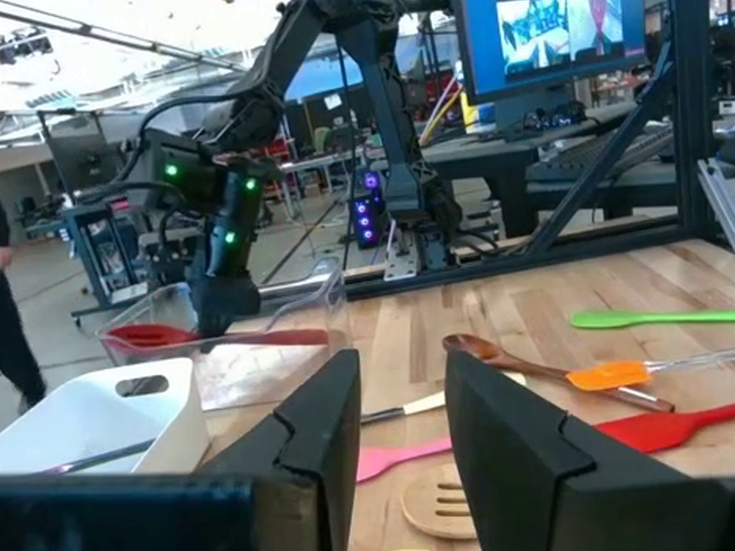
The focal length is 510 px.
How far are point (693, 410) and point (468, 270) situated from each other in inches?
15.14

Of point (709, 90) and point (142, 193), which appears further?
point (709, 90)

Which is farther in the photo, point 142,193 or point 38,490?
point 142,193

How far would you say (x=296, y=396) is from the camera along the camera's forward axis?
0.082m

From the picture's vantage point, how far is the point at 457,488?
0.352 m

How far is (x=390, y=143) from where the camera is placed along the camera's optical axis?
0.696 meters

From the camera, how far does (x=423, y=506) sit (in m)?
0.342

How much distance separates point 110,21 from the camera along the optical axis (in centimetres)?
439.9

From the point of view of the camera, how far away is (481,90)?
98.2 centimetres

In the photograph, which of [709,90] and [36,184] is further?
[36,184]

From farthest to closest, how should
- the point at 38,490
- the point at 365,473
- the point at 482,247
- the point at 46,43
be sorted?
the point at 46,43, the point at 482,247, the point at 365,473, the point at 38,490

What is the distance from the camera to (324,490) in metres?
0.061

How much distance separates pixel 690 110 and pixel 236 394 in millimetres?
667

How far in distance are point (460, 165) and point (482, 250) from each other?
0.438m

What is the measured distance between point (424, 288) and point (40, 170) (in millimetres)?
5093

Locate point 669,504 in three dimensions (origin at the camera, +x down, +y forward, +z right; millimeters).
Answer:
(19, 42, 25)

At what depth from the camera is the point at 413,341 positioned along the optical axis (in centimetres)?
58.9

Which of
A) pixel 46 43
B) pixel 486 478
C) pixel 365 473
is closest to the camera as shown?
pixel 486 478

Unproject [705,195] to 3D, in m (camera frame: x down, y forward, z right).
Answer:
(-0.108, 0.689, 0.456)

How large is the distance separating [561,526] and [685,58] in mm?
765

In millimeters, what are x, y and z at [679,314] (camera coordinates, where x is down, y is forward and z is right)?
(39, 509, 311)

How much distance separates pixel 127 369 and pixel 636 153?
0.794 meters

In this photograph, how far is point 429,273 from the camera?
0.747 metres
